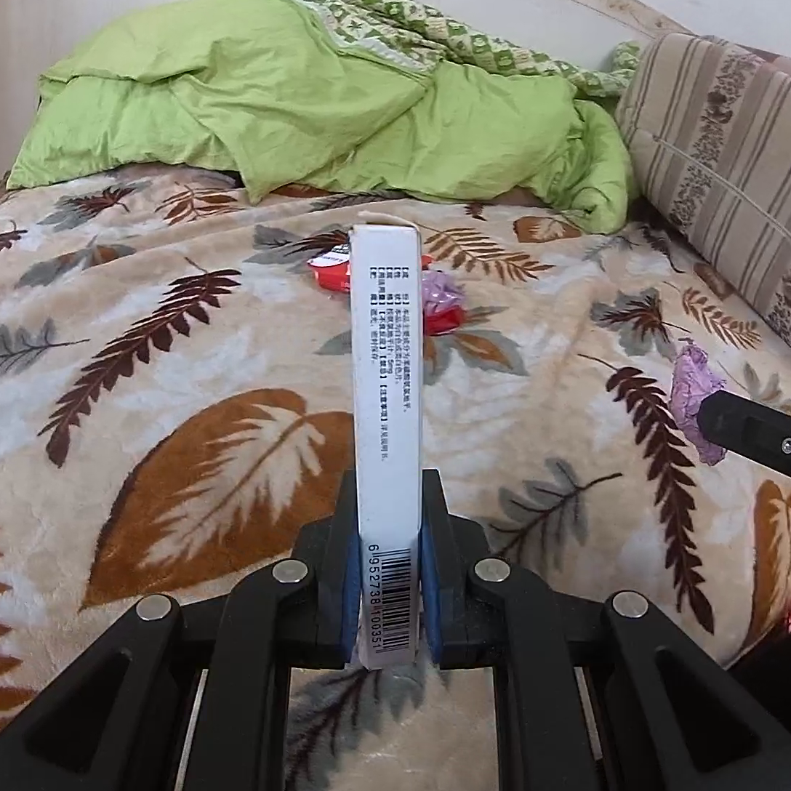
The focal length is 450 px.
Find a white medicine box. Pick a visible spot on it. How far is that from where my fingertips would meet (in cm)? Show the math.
Where the fingertips would meet: at (391, 484), depth ~ 13.1 cm
White medicine box: at (385, 408), depth ~ 9.0 cm
Forward = object depth - fingertip depth = 9.0 - 13.1 = -4.1 cm
Right of the fingertips ~ -0.1 cm
Down from the fingertips ~ -2.7 cm
Total distance = sqrt(forward**2 + right**2 + down**2) = sqrt((-4.1)**2 + (-0.1)**2 + (-2.7)**2) = 4.9 cm
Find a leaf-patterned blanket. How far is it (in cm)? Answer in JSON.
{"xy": [102, 408], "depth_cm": 23.0}
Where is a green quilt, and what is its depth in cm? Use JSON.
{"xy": [285, 101], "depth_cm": 52.3}
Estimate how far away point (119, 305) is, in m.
0.313
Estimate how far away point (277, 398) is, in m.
0.266
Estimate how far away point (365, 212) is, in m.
0.546
